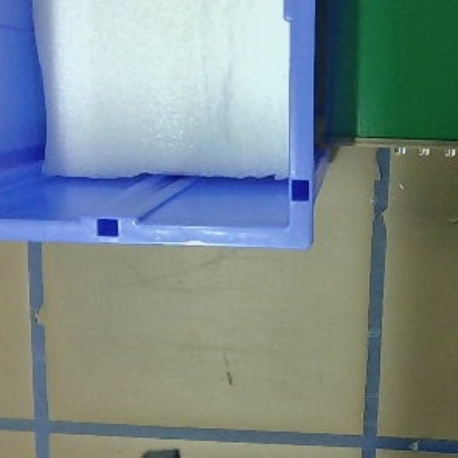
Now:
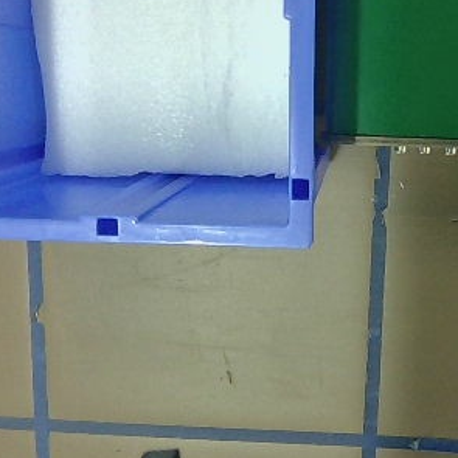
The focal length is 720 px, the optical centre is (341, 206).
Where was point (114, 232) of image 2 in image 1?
[114, 232]
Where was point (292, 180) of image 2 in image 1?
[292, 182]
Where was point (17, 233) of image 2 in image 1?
[18, 234]
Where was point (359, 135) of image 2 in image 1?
[359, 137]
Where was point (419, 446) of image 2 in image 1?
[419, 447]
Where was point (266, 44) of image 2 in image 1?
[266, 45]
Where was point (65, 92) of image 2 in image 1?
[66, 93]
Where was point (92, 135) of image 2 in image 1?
[92, 137]
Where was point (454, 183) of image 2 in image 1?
[453, 185]
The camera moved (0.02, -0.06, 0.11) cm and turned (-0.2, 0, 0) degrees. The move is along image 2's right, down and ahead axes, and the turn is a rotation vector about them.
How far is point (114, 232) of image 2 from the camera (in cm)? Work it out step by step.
In image 1: (114, 232)
Lens distortion: small
Without the rotation = (114, 232) rotated by (0.2, 0, 0) degrees = (114, 229)
Shift in y = 229 - 232 = -3 px, too small to triangulate
Depth: about 36.1 cm
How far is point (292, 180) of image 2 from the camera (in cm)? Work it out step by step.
In image 1: (292, 182)
Lens distortion: small
Without the rotation = (292, 182) rotated by (0.2, 0, 0) degrees = (292, 179)
Shift in y = 179 - 180 = -1 px, too small to triangulate
Depth: about 35.6 cm
